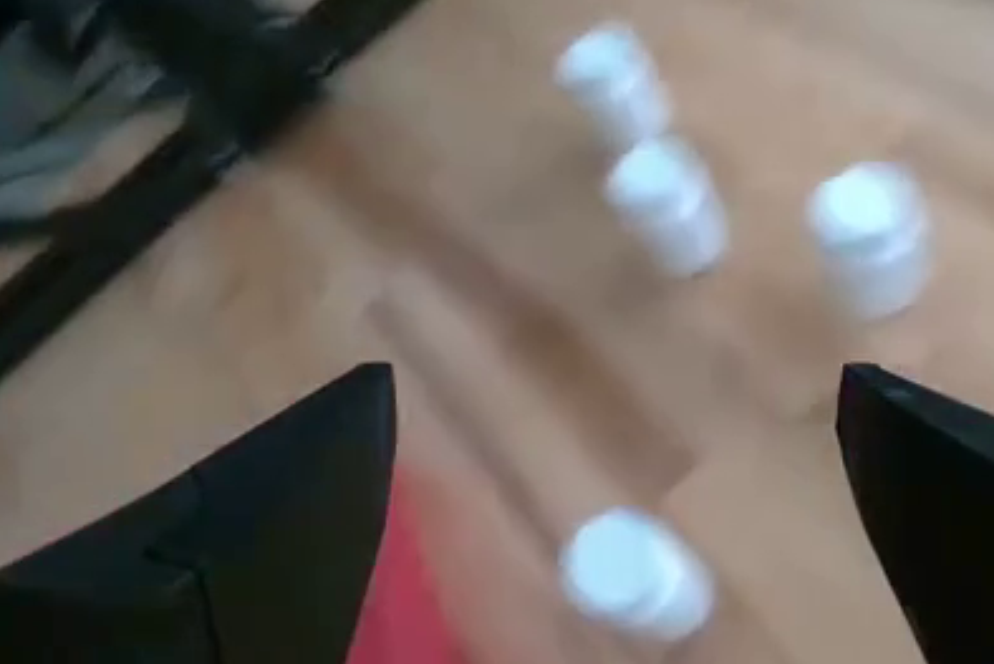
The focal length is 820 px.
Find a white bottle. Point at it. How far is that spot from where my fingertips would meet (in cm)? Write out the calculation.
Where the fingertips would meet: at (631, 394), depth ~ 10.9 cm
White bottle: at (634, 576), depth ~ 30.0 cm
Forward = object depth - fingertip depth = 30.0 - 10.9 = 19.1 cm
Right of the fingertips ~ 2.0 cm
Down from the fingertips ~ 9.9 cm
Straight-line distance = sqrt(forward**2 + right**2 + down**2) = sqrt(19.1**2 + 2.0**2 + 9.9**2) = 21.6 cm
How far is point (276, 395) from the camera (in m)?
0.515
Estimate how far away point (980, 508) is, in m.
0.077
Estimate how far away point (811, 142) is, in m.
0.450
